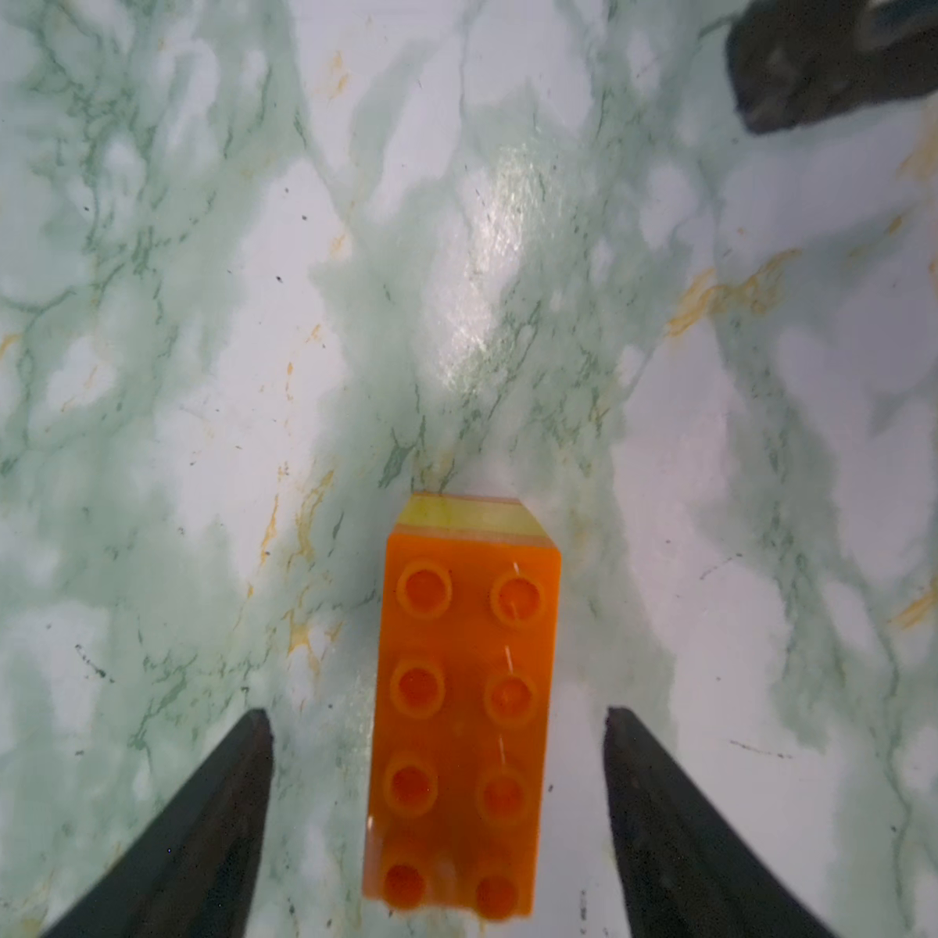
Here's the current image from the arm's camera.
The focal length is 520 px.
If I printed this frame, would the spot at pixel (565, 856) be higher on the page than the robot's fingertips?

no

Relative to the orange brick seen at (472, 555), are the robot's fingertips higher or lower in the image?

lower

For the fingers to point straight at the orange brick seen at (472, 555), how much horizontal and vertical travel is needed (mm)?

right 8 mm, up 31 mm

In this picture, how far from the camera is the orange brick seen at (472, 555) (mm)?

90 mm

